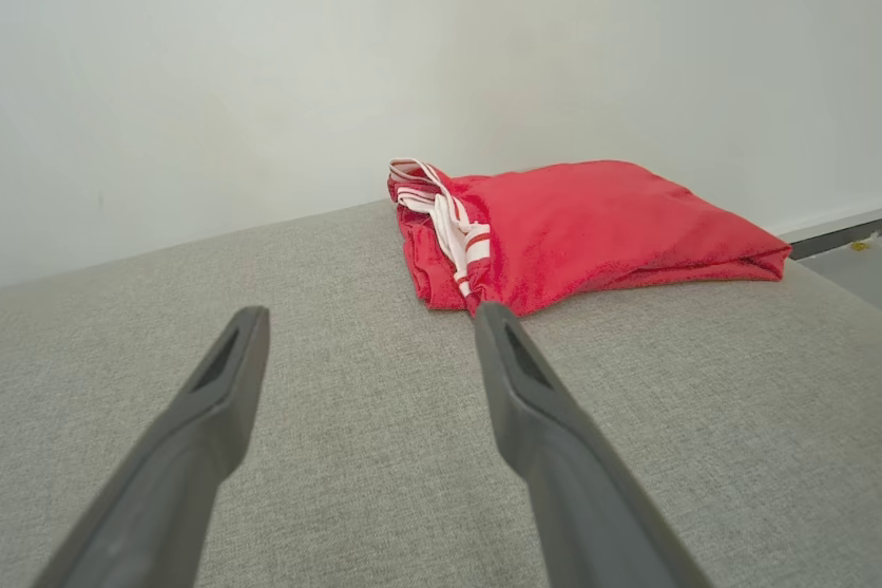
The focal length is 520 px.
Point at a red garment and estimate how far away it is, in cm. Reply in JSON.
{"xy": [523, 239], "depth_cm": 28.4}
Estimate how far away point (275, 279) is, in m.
0.339
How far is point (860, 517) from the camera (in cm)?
16.7
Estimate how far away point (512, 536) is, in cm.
17.8
